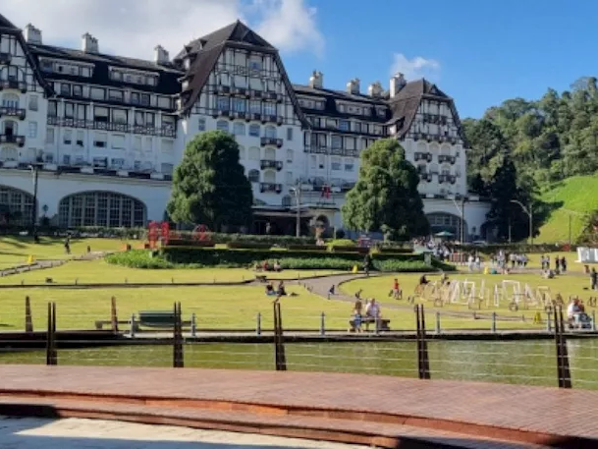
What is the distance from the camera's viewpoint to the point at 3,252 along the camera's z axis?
186 feet

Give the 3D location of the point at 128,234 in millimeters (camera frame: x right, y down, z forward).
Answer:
(-14042, 821, 71101)

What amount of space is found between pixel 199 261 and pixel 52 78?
41213 millimetres

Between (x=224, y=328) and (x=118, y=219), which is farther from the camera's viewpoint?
(x=118, y=219)

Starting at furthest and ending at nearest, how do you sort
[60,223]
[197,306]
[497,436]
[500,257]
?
[60,223] > [500,257] > [197,306] > [497,436]

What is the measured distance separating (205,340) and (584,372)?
434 inches

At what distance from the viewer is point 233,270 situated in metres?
48.3

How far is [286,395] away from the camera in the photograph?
9748 millimetres

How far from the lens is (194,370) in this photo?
12.9 meters

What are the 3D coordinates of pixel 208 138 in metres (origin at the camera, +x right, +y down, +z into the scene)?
(-7.64, -7.44, 72.60)

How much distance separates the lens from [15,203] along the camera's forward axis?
76.7 meters

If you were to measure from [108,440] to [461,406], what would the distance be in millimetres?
3578

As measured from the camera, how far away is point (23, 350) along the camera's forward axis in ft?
66.3

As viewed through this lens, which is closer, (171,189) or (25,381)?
(25,381)

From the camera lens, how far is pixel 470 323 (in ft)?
90.9

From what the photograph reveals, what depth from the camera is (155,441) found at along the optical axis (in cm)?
792

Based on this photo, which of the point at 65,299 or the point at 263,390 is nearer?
the point at 263,390

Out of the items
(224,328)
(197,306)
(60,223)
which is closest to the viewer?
(224,328)

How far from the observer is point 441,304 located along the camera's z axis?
114 ft

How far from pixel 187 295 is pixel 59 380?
24966 mm

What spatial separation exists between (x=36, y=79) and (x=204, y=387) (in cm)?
7499

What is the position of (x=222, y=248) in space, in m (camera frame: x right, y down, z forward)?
(-4.61, 1.45, 51.72)

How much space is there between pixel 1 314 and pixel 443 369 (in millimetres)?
16133
